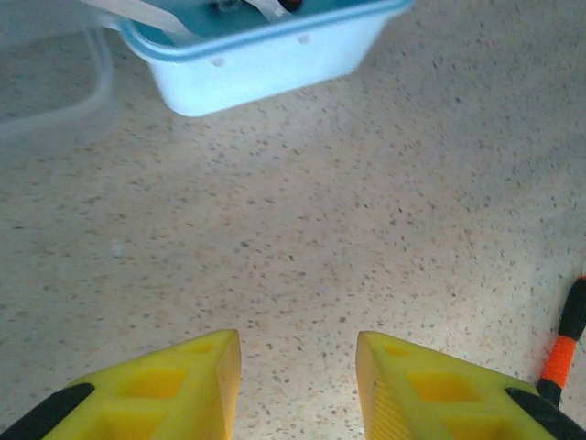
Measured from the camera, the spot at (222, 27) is nine inches away.
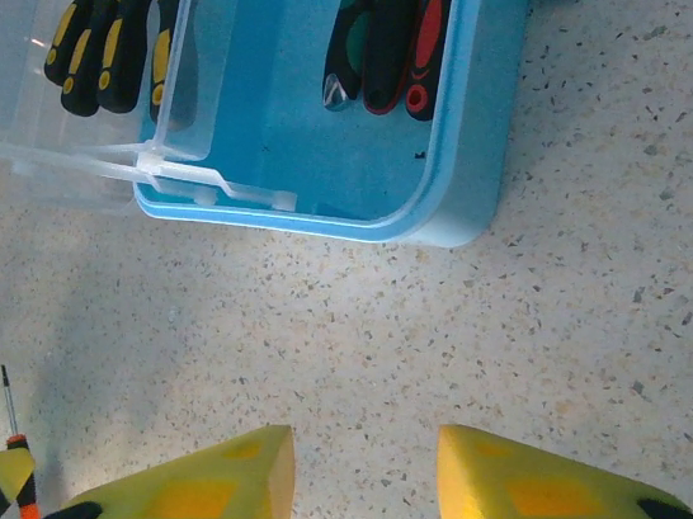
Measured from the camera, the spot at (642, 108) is seven inches away.
